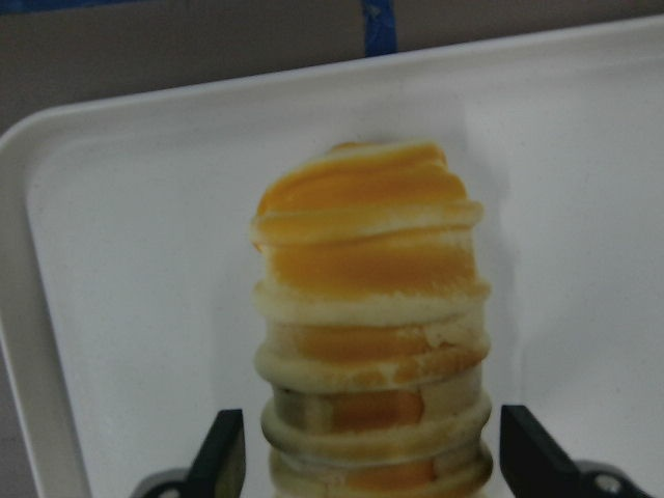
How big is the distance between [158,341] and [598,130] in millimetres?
160

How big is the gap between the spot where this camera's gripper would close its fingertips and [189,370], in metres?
0.064

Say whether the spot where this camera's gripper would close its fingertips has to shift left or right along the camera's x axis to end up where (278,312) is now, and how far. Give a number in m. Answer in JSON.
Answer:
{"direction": "left", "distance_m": 0.026}

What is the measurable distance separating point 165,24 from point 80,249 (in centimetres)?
7.8

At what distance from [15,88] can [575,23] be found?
0.180 meters

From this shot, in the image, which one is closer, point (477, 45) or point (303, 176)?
point (303, 176)

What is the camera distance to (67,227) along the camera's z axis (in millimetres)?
160

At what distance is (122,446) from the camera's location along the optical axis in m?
0.171

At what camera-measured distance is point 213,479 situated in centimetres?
11.2

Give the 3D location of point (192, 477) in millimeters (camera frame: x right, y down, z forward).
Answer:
(-33, 53, 111)

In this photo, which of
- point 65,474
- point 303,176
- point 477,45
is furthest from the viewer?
point 65,474

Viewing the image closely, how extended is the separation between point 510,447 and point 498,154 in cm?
8.9

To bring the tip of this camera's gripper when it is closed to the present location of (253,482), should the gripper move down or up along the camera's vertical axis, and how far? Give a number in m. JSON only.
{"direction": "down", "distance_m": 0.025}

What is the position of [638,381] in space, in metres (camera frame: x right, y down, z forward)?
(0.103, 0.045, 0.163)

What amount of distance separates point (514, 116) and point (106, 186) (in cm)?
13.3

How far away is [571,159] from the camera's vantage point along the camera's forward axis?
15.3 centimetres

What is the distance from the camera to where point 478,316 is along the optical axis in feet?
0.423

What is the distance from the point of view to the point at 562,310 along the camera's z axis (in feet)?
0.526

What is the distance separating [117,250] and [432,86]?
115 millimetres

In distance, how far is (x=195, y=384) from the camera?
0.167 m

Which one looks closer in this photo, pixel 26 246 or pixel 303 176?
pixel 303 176

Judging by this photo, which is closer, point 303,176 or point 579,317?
point 303,176

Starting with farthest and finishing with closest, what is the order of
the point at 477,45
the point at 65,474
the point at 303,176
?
the point at 65,474 > the point at 477,45 > the point at 303,176

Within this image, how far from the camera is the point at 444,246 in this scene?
123 millimetres

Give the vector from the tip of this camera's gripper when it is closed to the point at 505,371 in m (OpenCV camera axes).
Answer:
(0.046, -0.016, 0.003)

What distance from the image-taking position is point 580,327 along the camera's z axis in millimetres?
161

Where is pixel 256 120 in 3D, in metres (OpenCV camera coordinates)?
(-0.025, -0.041, 0.153)
